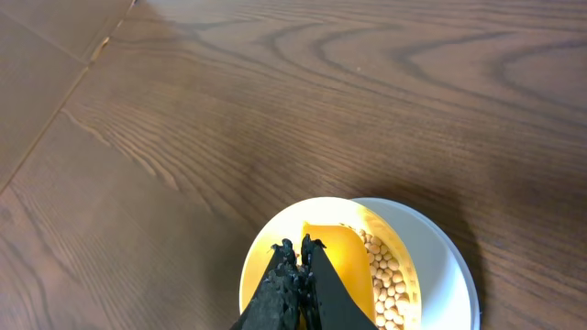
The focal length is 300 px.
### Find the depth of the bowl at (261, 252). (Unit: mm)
221 mm.

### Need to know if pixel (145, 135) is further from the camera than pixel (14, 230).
No.

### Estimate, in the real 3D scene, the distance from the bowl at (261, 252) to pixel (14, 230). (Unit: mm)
604 mm.

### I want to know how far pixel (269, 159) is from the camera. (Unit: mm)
348 mm.

